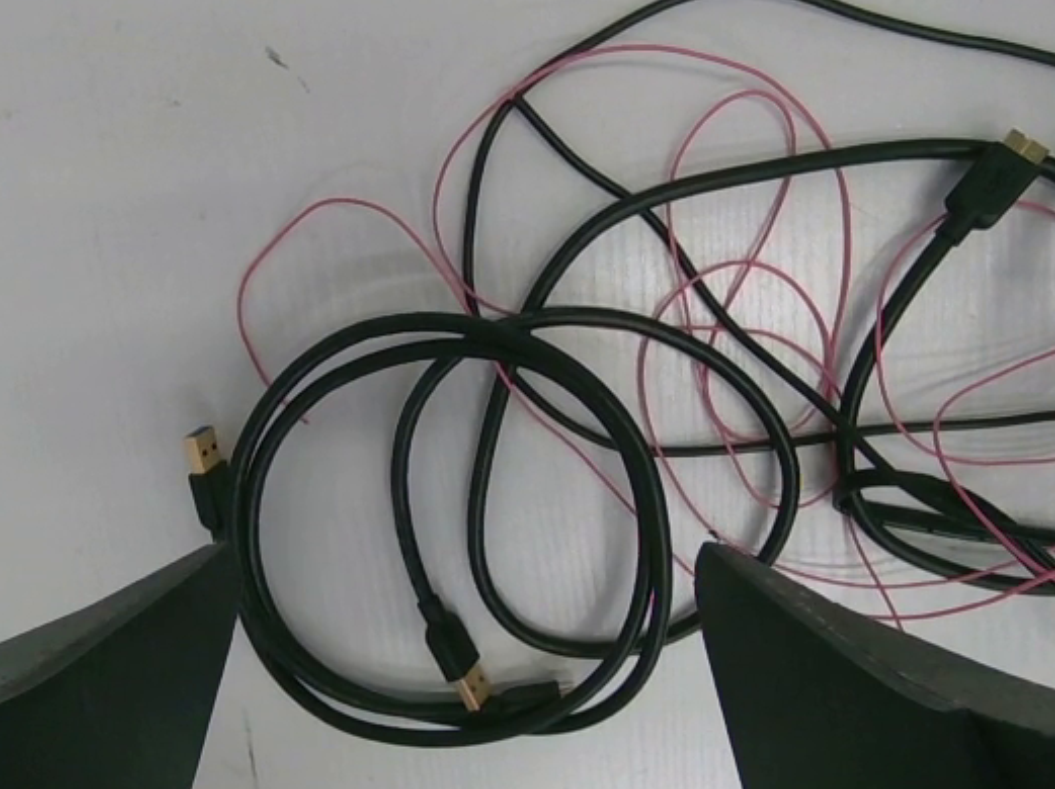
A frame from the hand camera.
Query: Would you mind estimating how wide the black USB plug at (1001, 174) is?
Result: 0.015 m
